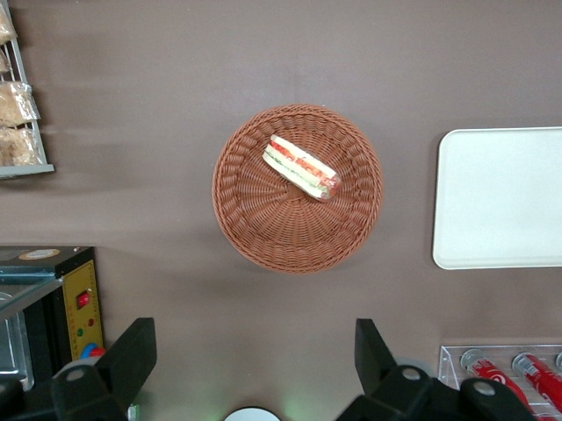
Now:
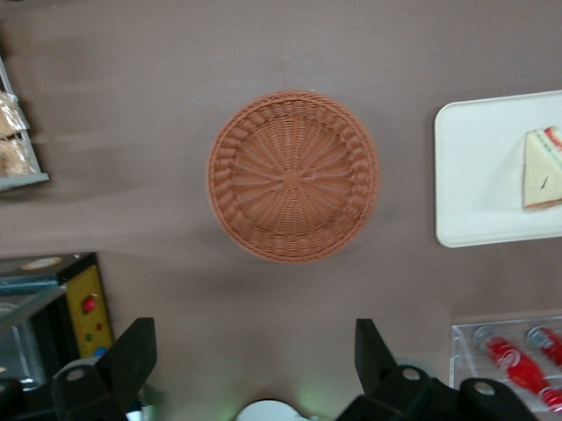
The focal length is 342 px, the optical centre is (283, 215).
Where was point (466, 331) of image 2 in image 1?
[454, 352]
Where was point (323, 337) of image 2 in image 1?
[314, 348]
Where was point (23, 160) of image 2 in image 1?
[31, 149]
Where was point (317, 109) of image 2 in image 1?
[327, 124]
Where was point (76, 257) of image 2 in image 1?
[75, 250]
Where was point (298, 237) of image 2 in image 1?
[297, 248]
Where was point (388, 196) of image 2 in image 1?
[389, 214]
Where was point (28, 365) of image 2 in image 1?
[15, 357]
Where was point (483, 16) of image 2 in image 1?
[493, 49]
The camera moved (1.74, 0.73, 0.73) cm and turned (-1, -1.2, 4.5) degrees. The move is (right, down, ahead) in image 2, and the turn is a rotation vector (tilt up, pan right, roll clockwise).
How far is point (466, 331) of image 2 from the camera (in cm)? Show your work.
Same point in image 1: (454, 352)
Lens distortion: small
Without the rotation = (454, 352) rotated by (1, 1.2, -4.5) degrees = (472, 332)
Parallax in x = 472 - 466 = 6 px, too small to triangulate
Estimated depth ≈ 68.9 cm
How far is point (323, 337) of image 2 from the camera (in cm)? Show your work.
Same point in image 1: (314, 348)
Lens distortion: small
Without the rotation = (314, 348) rotated by (1, 1.2, -4.5) degrees = (331, 338)
Parallax in x = 331 - 323 = 8 px, too small to triangulate
Estimated depth ≈ 69.8 cm
